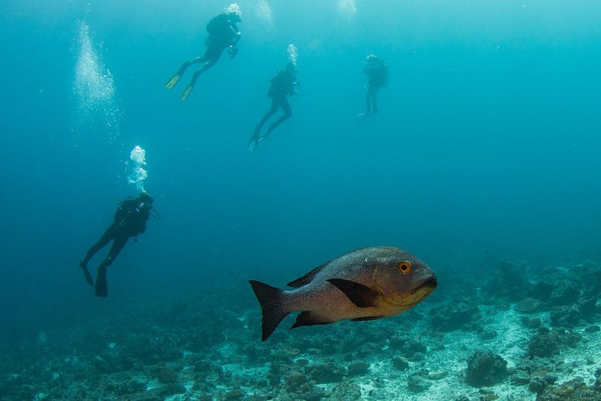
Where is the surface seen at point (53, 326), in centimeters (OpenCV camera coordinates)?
(-1812, 924, 2650)

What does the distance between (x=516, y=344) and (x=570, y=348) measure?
1.34 m

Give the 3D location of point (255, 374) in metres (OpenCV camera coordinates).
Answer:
(-1.27, 4.88, 10.12)

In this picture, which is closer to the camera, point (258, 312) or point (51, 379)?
point (51, 379)

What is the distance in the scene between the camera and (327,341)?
10711 mm

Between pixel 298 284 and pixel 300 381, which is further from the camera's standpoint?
pixel 300 381

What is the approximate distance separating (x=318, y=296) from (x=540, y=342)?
8.86m

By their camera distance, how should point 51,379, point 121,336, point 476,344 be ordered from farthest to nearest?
1. point 121,336
2. point 51,379
3. point 476,344

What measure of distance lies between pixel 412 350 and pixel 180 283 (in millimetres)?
37147

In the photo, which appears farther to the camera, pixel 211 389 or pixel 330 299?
pixel 211 389

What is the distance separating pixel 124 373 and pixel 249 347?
413 cm

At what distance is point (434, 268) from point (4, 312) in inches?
2256

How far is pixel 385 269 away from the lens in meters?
1.59

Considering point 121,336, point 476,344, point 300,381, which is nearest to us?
point 300,381

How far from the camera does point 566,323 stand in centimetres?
960

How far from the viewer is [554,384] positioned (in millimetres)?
6207

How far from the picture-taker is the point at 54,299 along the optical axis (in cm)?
4728

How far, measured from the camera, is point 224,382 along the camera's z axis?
32.0 ft

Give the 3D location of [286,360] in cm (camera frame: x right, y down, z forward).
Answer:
(-39, 446, 1005)

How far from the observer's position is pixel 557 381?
21.6 feet

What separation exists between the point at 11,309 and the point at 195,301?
48.1 m

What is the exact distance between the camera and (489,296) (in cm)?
1476

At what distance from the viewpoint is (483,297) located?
15.0 m
